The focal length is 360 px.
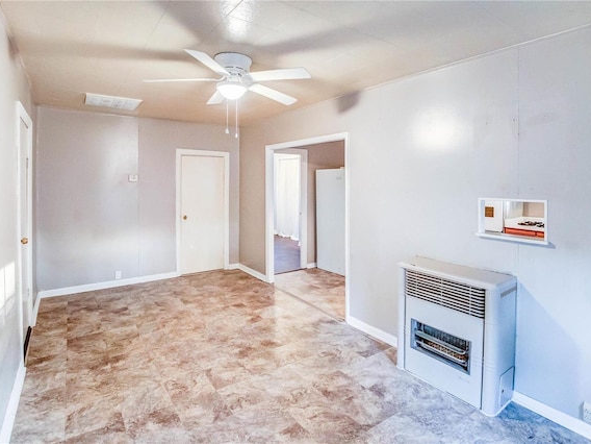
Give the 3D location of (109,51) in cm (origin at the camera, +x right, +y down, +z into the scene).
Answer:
(-139, -128, 271)

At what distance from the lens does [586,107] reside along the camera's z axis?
2.15 m

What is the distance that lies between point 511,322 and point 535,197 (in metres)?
0.88

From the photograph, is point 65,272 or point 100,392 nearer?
point 100,392

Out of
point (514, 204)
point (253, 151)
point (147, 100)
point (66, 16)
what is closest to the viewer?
point (66, 16)

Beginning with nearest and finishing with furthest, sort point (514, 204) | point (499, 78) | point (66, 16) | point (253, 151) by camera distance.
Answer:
point (66, 16)
point (499, 78)
point (514, 204)
point (253, 151)

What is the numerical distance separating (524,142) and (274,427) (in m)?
2.54

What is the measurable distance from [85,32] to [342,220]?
460 cm

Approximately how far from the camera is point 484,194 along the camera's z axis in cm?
269

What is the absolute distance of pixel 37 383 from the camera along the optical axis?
2780 mm

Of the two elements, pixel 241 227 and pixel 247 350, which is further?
pixel 241 227

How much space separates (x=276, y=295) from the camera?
501 centimetres

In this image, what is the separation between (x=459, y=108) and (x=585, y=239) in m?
1.29

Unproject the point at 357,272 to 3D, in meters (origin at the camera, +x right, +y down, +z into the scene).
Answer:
(0.67, 0.54, 3.82)

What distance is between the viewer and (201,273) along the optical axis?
6073mm

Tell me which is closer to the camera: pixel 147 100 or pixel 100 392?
pixel 100 392

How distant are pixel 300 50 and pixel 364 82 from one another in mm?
999

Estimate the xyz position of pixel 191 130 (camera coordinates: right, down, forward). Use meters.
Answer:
(-1.68, -1.48, 5.83)

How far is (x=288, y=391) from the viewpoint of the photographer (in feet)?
8.78

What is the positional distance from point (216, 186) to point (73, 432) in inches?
174

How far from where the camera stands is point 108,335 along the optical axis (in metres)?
3.67

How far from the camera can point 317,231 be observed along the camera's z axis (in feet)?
21.9

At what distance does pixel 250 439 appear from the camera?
218cm
